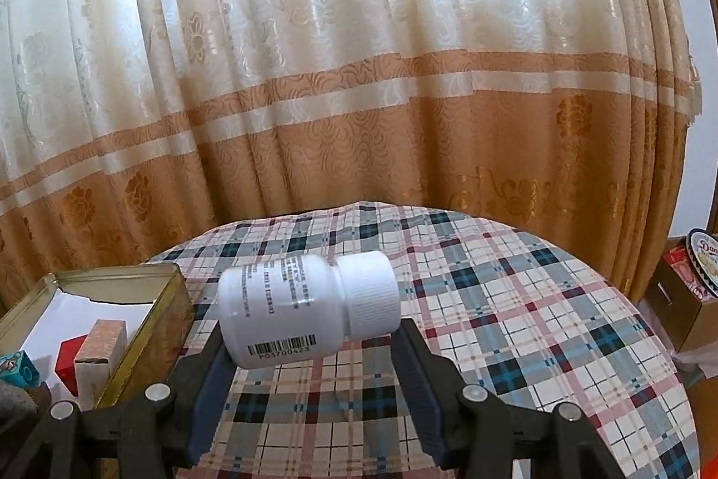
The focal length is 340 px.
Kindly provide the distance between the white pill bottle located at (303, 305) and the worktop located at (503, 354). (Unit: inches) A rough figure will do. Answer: The white pill bottle located at (303, 305) and the worktop located at (503, 354) are 7 in apart.
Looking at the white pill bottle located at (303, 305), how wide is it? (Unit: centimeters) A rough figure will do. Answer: Side to side, the width of the white pill bottle located at (303, 305) is about 3 cm.
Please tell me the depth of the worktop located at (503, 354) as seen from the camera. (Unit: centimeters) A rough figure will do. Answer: Seen from the camera, the worktop located at (503, 354) lies at a depth of 19 cm.
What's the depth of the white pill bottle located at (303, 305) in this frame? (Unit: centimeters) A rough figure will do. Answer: In camera coordinates, the white pill bottle located at (303, 305) has a depth of 10 cm.
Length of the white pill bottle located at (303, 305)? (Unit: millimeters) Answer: Tip to tip, the white pill bottle located at (303, 305) measures about 56 mm.
